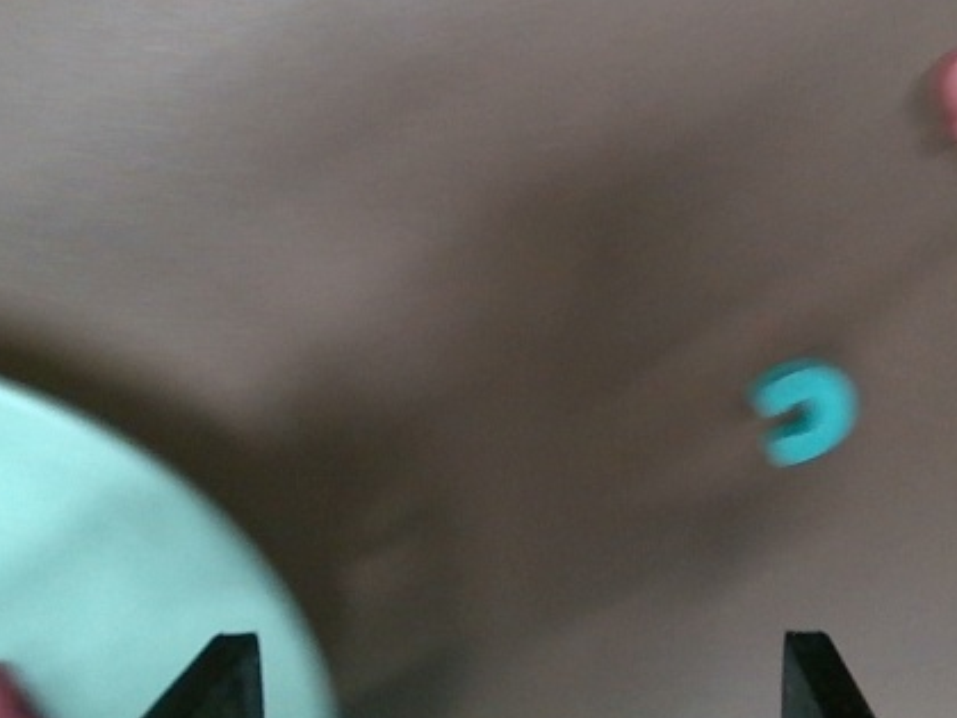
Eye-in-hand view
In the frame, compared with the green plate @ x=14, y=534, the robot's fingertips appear lower.
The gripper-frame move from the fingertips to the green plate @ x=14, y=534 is 105 mm left, 17 mm up and 16 mm forward.
